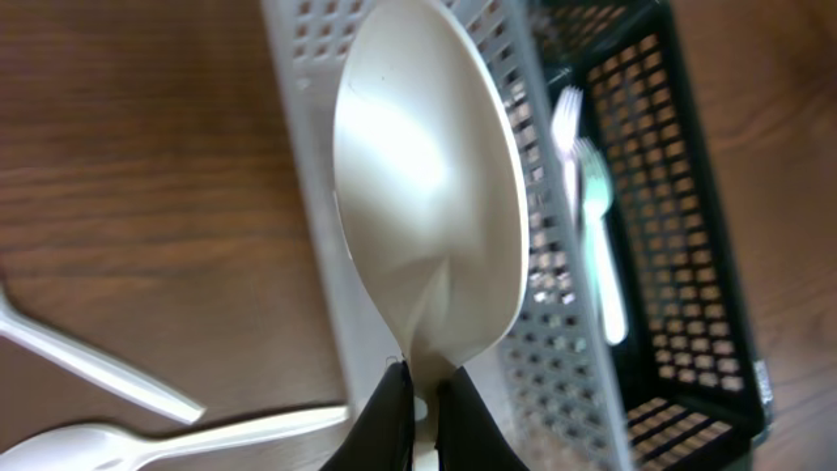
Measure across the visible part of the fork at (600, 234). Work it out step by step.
True span ≈ 15.5 cm
Opposite edges: (591, 143), (612, 345)
Apparent span = √((612 - 591)² + (345 - 143)²) = 203 px
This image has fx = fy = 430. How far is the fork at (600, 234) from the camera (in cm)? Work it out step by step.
Depth = focal length · true span / apparent span = 430 · 15.5 / 203 = 32.8 cm
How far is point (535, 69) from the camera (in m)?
0.21
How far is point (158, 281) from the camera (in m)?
0.23
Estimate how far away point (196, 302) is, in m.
0.23
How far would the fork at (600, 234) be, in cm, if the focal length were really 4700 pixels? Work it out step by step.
Depth = focal length · true span / apparent span = 4700 · 15.5 / 203 = 358.9 cm
